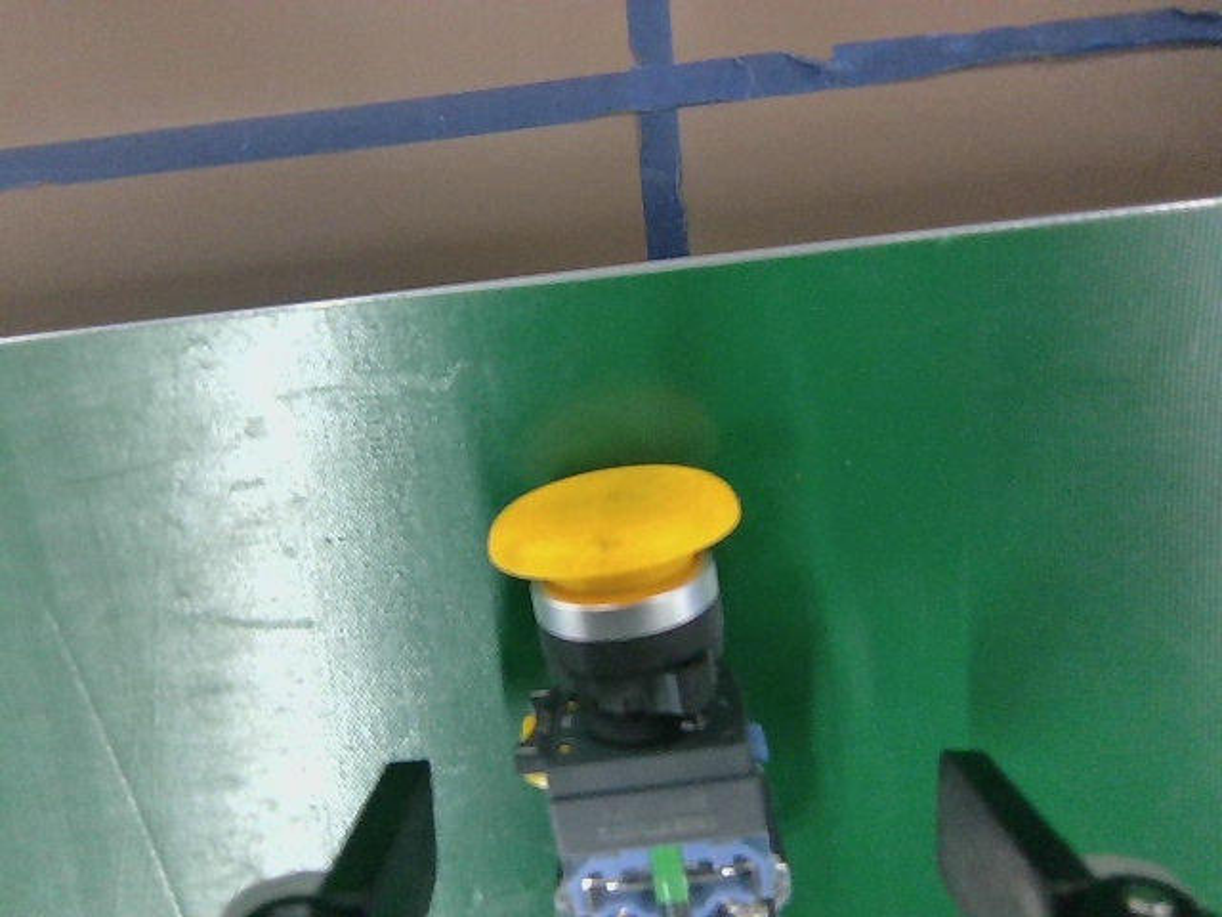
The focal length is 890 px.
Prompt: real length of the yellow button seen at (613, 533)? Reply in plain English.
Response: The maximum extent of the yellow button seen at (613, 533) is roughly 4.3 cm.

